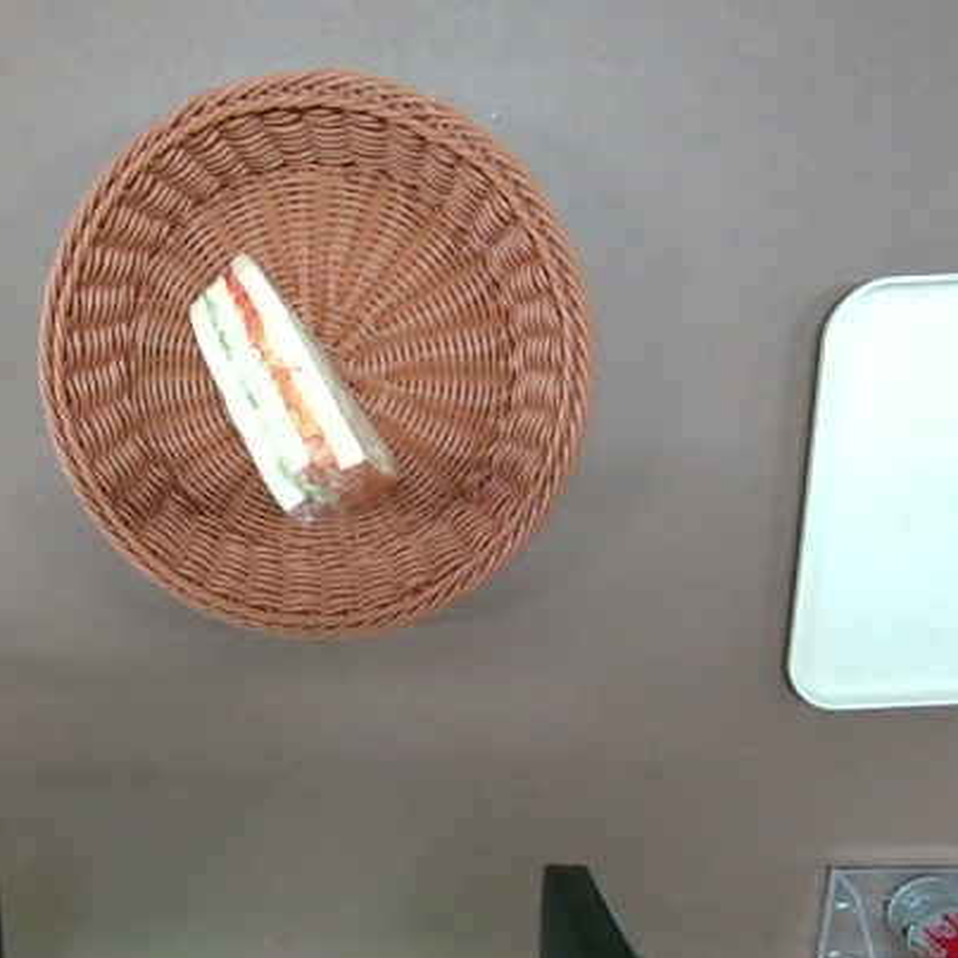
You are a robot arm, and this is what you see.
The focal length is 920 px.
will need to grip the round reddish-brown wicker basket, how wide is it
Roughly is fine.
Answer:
11 inches.
